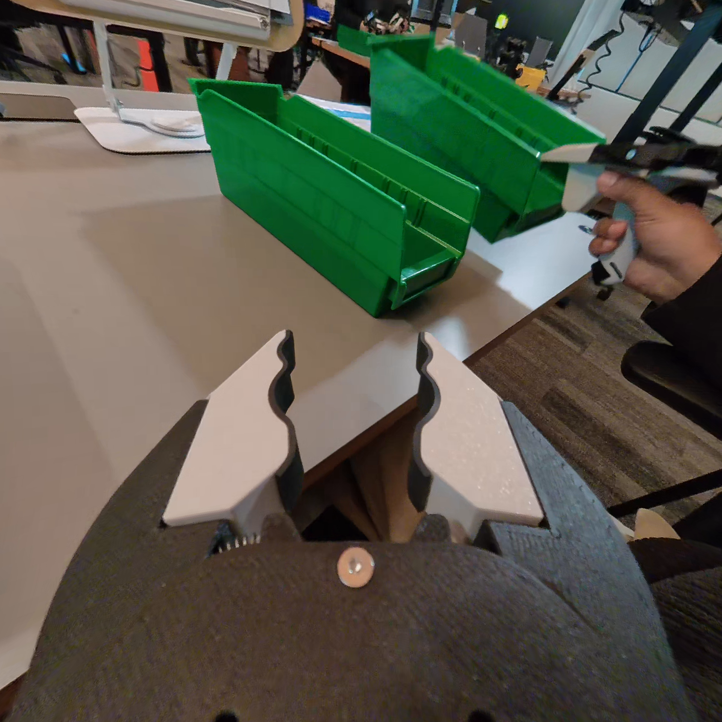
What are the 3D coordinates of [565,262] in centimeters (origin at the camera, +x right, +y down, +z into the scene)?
(29.8, -14.4, 44.0)

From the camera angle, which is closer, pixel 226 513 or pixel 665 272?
pixel 226 513

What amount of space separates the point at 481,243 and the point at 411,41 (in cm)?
26.2

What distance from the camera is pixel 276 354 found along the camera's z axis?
0.112m

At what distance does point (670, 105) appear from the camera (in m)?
4.617

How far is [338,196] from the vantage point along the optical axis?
0.232m

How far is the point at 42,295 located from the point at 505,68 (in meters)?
4.120

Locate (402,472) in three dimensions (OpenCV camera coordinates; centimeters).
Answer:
(4.2, 11.3, 30.8)

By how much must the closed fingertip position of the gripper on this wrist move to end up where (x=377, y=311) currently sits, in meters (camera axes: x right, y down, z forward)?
(0.015, -0.029, 0.117)

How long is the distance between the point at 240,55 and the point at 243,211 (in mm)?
4633

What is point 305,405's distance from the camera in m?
0.206

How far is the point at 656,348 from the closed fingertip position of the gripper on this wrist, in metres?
0.312

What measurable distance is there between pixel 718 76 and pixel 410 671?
9.862 ft

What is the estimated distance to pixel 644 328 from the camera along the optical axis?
1.821 m

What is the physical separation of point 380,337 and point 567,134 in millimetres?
327

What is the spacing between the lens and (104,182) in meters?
0.333

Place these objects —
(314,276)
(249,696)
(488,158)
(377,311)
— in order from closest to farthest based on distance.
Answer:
(249,696), (377,311), (314,276), (488,158)

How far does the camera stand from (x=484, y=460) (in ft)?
0.240

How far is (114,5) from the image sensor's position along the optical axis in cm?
29.6

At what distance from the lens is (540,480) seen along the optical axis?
0.069 meters

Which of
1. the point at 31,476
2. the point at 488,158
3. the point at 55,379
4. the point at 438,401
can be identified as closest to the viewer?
the point at 438,401

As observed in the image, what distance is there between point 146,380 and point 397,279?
18.4 cm

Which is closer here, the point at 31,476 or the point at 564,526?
the point at 564,526

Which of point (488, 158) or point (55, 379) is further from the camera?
point (488, 158)

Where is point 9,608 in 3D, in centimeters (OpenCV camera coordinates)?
(-13.9, 9.8, 12.0)

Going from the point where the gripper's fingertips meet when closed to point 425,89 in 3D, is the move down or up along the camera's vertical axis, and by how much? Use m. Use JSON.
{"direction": "up", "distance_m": 0.286}

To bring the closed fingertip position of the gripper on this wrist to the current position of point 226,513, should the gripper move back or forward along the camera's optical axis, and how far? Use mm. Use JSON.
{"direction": "back", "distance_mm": 91}
